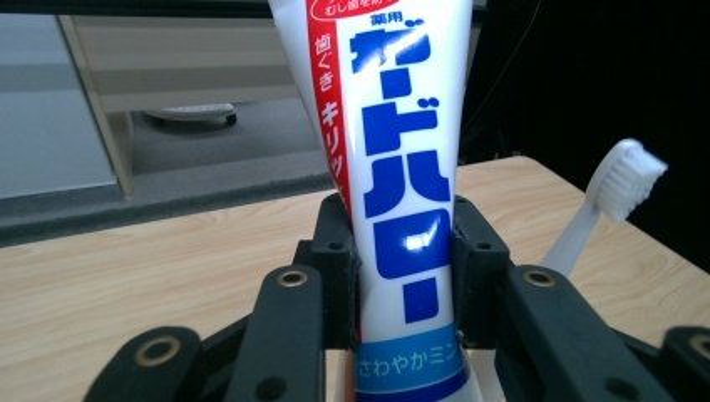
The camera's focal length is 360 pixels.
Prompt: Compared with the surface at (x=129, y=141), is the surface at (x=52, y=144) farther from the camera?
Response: no

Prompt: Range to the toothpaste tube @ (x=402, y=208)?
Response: approximately 85 mm

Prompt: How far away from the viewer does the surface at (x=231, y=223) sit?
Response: approximately 401 mm

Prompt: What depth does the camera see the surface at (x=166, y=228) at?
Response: approximately 383 mm

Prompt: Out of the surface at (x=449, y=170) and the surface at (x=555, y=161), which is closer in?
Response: the surface at (x=449, y=170)

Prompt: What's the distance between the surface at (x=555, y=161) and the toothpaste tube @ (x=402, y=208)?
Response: approximately 1490 mm

